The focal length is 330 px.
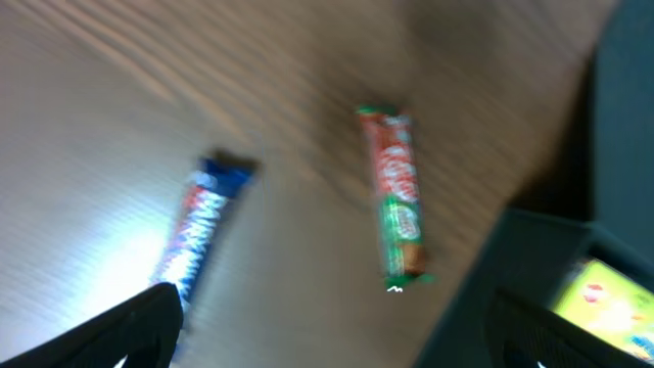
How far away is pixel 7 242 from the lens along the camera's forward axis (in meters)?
0.222

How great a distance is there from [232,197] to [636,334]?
0.915 feet

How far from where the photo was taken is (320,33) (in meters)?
0.244

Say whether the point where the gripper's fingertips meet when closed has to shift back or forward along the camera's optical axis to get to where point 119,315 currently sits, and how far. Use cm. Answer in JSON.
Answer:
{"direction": "back", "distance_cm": 2.3}

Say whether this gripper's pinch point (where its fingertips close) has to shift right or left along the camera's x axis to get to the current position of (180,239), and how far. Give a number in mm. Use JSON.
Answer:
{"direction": "left", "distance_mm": 99}

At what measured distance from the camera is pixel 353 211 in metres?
0.261

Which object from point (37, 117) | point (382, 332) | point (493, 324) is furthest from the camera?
point (382, 332)

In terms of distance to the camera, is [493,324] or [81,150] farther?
[81,150]

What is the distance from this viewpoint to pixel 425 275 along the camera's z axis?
27.7 cm

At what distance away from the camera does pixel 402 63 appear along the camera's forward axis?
0.844 ft

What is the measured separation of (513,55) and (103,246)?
0.349m

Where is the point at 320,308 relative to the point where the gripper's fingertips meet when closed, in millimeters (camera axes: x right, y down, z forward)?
(-7, 65, 169)

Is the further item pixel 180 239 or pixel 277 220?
pixel 277 220

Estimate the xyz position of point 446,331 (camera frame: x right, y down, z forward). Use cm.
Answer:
(9.3, 11.9, 26.6)

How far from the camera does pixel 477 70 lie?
26.8 centimetres

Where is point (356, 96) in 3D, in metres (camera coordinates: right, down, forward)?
(0.020, -0.067, 0.253)

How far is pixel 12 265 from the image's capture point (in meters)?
0.224

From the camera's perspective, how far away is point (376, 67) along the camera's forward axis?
254mm

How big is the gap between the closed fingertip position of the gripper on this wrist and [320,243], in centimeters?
16.5

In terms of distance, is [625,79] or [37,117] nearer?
[37,117]

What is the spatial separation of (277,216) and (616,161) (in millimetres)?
244

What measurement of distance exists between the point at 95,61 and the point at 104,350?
0.224m

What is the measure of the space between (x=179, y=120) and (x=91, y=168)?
0.068 m

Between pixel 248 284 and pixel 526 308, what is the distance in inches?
8.32

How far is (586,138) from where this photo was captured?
292 millimetres

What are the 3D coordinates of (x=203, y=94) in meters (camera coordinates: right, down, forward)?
(-0.090, -0.064, 0.235)

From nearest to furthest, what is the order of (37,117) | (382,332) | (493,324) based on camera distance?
(493,324), (37,117), (382,332)
